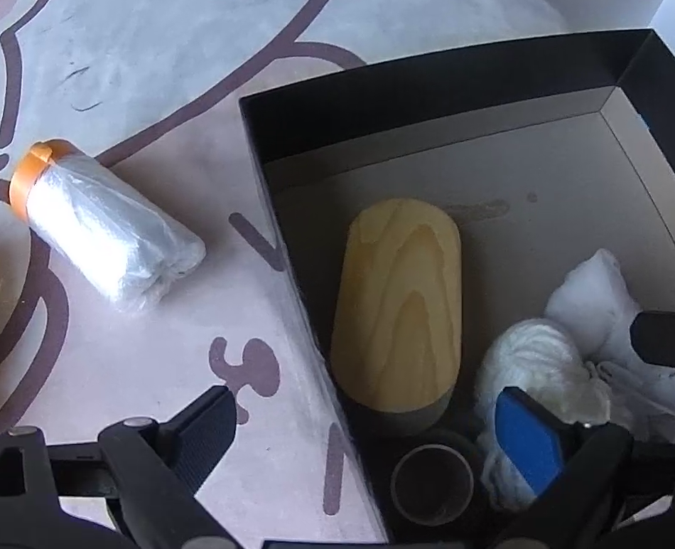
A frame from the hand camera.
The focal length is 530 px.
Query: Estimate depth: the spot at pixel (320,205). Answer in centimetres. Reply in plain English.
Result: It's roughly 23.6 cm from the lens.
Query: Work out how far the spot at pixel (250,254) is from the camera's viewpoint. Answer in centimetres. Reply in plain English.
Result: I'd say 23.1 cm.
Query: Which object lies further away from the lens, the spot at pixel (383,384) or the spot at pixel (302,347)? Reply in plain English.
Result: I think the spot at pixel (302,347).
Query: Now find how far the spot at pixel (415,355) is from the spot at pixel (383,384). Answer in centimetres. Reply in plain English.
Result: Close to 1.6 cm.
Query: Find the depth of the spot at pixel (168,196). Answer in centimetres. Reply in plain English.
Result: About 24.1 cm from the camera.
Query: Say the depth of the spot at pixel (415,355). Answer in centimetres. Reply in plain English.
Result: Depth: 19.1 cm.
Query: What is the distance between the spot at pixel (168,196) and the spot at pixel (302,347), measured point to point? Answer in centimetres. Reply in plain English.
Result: 9.7 cm
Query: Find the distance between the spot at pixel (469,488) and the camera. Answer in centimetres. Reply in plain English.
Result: 17.5 cm.
